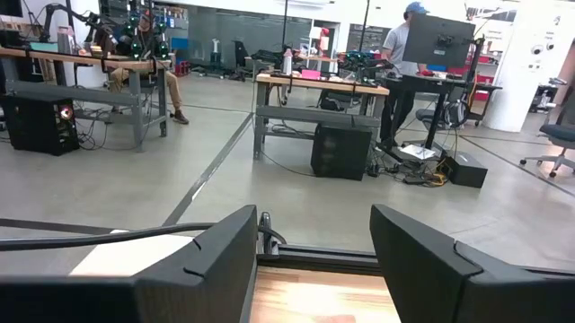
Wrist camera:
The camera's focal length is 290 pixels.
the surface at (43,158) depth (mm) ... 2439
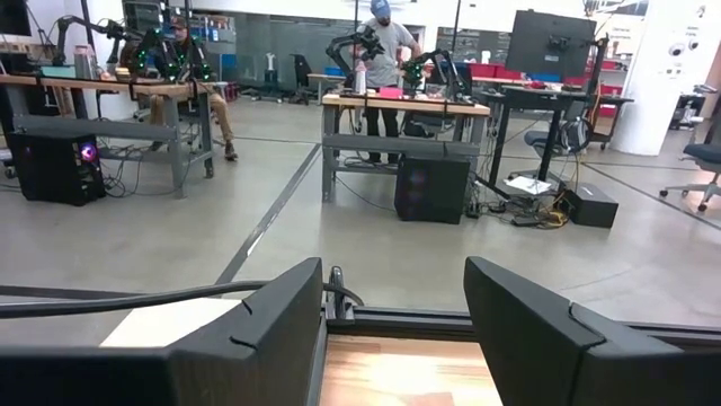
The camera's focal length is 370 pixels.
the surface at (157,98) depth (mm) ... 2730
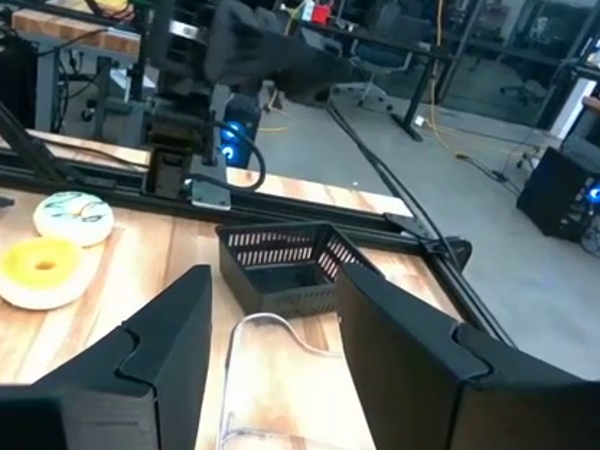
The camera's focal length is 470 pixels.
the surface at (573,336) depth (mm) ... 2272
